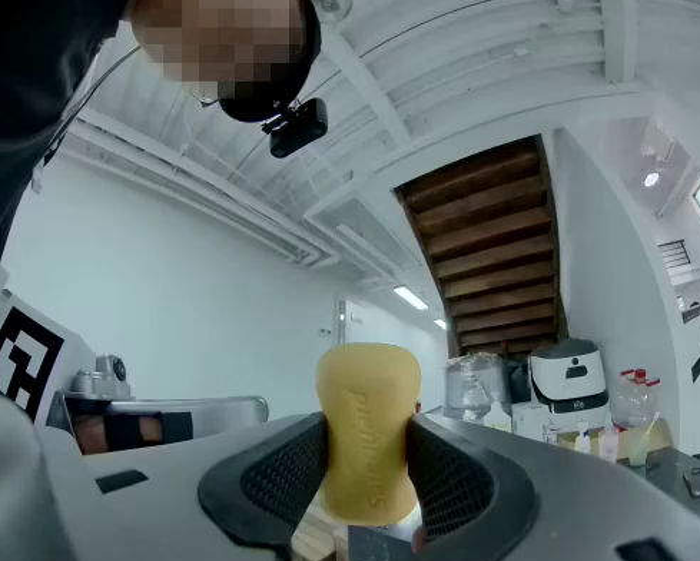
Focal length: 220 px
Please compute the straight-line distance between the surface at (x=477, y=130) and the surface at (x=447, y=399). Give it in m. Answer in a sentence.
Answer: The Euclidean distance from the surface at (x=477, y=130) to the surface at (x=447, y=399) measures 2.0 m.
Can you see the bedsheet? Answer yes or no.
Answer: No.
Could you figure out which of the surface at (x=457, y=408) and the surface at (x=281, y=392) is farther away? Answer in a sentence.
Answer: Given the surface at (x=457, y=408) and the surface at (x=281, y=392), the farther one from the lens is the surface at (x=281, y=392).
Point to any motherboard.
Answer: I can't spot any motherboard.
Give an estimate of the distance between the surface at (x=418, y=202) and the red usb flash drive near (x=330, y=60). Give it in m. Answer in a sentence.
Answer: No red usb flash drive in view, so I can't say.
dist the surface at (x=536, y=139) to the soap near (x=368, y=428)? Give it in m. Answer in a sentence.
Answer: The distance separating the surface at (x=536, y=139) and the soap near (x=368, y=428) is roughly 2.0 m.
